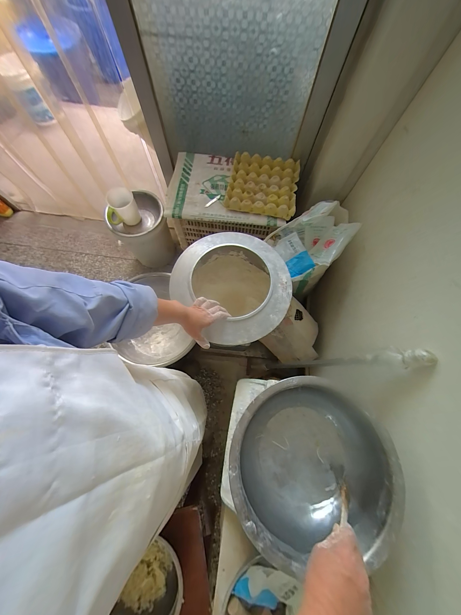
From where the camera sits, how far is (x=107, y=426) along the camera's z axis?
19.6cm

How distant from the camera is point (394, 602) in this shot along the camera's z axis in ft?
1.447

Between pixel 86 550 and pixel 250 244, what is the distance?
2.116ft

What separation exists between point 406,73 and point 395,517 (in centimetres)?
108.6

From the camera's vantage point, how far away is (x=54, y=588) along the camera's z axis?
0.128 meters

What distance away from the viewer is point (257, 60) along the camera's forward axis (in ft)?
2.393

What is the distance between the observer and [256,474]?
479mm

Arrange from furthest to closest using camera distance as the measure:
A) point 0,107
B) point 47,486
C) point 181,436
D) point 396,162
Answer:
1. point 0,107
2. point 396,162
3. point 181,436
4. point 47,486

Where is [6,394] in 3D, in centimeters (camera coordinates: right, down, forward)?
(-15.0, 5.8, 14.0)

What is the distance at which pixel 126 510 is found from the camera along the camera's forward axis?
196 millimetres

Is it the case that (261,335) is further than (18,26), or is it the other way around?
(18,26)

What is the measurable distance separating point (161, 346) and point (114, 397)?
1.116 m

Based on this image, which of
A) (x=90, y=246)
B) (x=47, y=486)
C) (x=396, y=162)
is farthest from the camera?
(x=90, y=246)

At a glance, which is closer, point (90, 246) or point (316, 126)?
point (316, 126)

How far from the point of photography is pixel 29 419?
141mm

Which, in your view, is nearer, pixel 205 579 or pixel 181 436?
pixel 181 436

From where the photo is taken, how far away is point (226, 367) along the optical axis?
1248mm

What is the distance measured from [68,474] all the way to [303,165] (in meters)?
1.242

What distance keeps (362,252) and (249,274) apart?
42.1cm

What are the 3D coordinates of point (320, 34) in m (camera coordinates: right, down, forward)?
(0.278, -0.841, 0.644)

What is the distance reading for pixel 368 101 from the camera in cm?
67.8

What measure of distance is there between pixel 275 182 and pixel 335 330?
713 mm

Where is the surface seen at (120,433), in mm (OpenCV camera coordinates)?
(-109, 125, 207)
